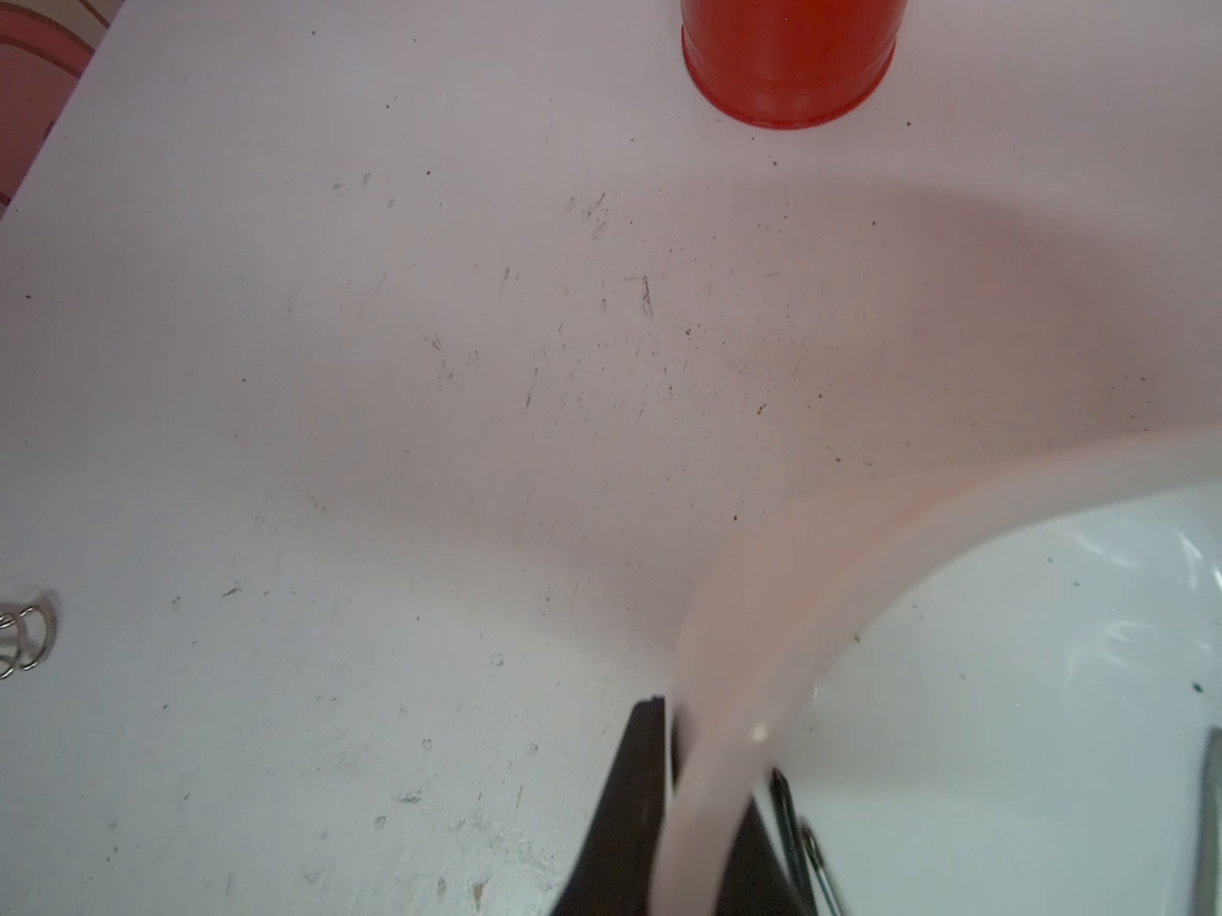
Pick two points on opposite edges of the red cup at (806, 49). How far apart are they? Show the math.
True size ≈ 8.4 cm
Edge pixels: (683, 49), (893, 49)
Size in the image = 893 − 683 = 210 px
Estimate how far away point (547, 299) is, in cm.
21.3
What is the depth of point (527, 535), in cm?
19.1
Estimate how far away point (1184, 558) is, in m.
0.161
